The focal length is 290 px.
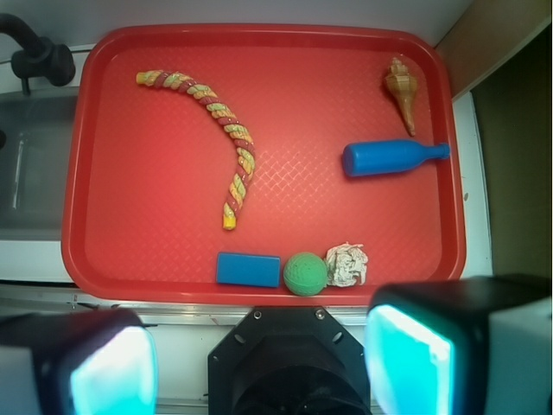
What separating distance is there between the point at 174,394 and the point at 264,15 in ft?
1.356

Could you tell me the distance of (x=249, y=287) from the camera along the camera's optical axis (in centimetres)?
27.7

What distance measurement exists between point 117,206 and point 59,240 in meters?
0.074

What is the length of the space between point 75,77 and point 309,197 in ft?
0.982

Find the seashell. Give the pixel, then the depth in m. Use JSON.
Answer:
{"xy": [403, 91], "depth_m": 0.298}

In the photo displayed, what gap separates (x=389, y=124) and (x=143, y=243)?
0.296 meters

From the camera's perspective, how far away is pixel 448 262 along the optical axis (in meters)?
0.294

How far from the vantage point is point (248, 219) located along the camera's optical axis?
29.7 cm

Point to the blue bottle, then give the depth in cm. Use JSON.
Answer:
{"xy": [384, 159], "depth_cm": 28.3}

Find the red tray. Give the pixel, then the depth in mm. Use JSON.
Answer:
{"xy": [260, 35], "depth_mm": 311}

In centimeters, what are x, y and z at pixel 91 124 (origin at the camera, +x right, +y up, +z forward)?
(-18.6, 9.5, 29.9)

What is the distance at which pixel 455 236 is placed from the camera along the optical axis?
292 millimetres

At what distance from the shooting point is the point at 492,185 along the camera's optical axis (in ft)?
0.994

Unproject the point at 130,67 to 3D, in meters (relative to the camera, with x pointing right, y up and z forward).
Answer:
(-0.150, 0.163, 0.311)

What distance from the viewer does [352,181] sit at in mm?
305

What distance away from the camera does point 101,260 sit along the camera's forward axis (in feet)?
0.944

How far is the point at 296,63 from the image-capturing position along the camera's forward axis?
317 mm
